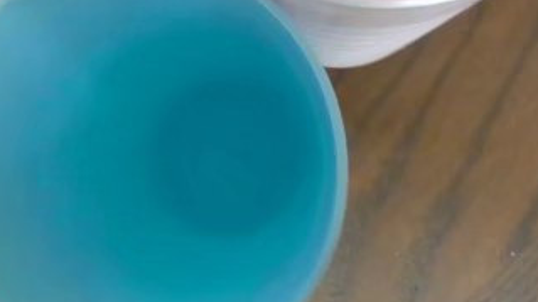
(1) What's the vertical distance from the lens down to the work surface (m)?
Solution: 0.174 meters
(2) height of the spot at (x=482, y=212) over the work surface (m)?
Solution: 0.000 meters
